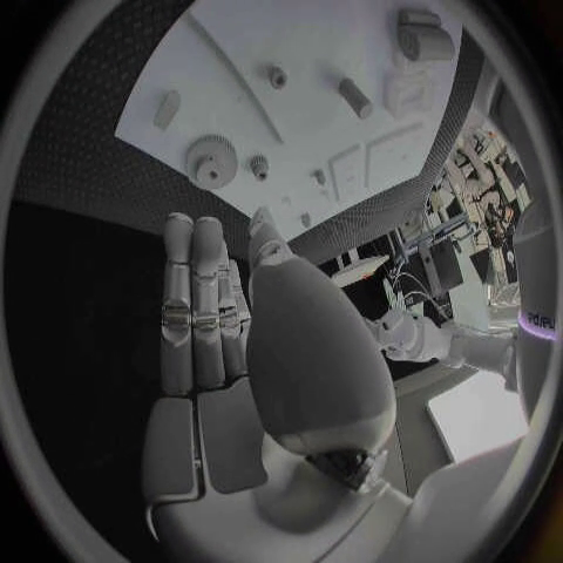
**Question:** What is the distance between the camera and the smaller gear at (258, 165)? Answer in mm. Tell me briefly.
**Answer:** From the viewpoint of this photo, the smaller gear at (258, 165) is 180 mm away.

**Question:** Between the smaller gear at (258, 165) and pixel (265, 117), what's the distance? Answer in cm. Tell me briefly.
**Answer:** The smaller gear at (258, 165) and pixel (265, 117) are 5.5 cm apart.

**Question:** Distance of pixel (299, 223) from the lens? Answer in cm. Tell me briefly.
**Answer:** The camera sees pixel (299, 223) at a depth of 35.0 cm.

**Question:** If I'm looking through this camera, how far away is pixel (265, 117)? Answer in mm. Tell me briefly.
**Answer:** The camera sees pixel (265, 117) at a depth of 129 mm.

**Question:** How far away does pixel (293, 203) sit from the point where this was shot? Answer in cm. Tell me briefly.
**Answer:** Pixel (293, 203) sits 27.9 cm from the camera.

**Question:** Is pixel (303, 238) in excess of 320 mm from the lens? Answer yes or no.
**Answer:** yes

